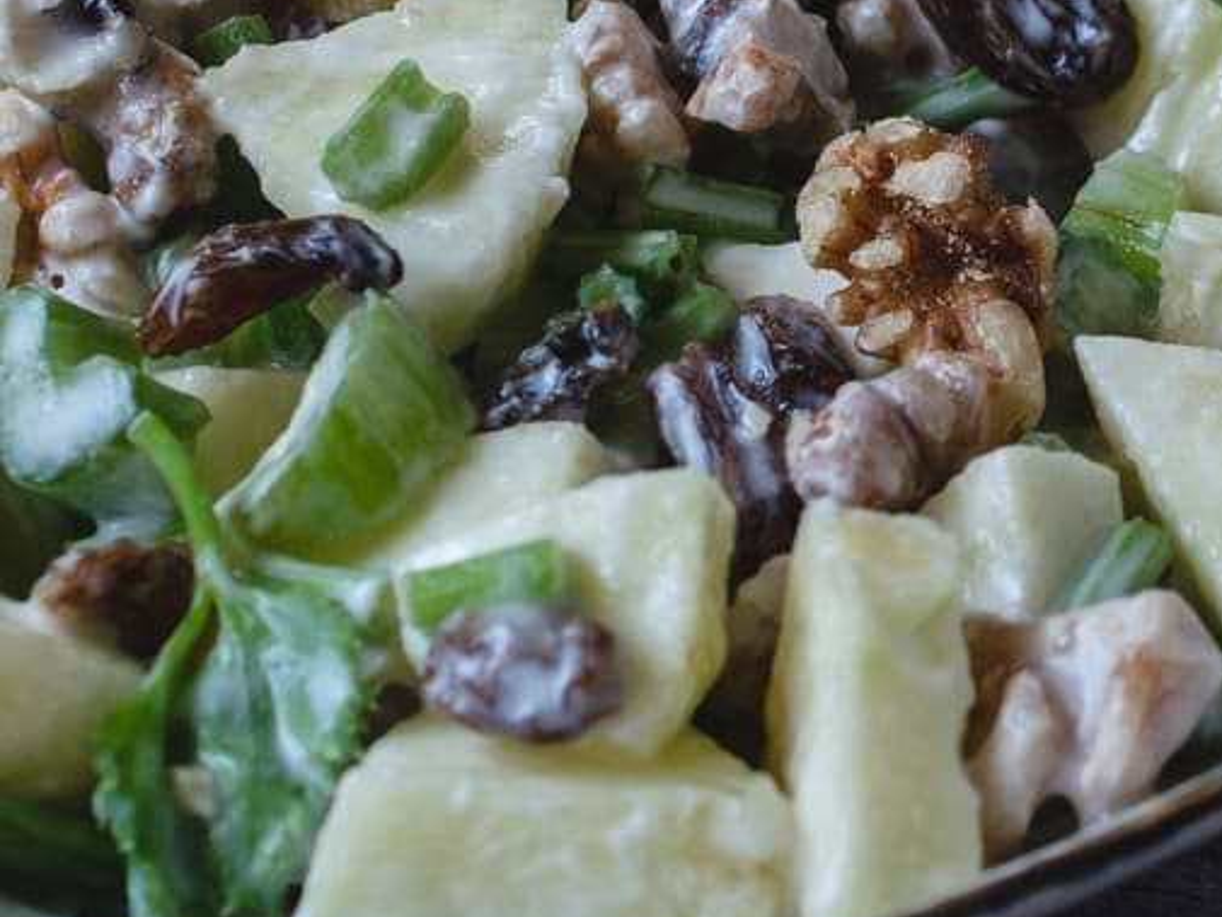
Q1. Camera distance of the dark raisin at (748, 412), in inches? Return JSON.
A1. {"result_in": 12.0}

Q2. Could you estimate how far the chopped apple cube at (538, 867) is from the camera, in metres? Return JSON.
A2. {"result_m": 0.281}

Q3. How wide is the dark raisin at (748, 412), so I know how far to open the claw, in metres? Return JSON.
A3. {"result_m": 0.010}

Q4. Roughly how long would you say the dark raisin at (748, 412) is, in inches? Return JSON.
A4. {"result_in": 0.6}

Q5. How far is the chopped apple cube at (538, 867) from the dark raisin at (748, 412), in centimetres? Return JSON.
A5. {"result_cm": 3.4}

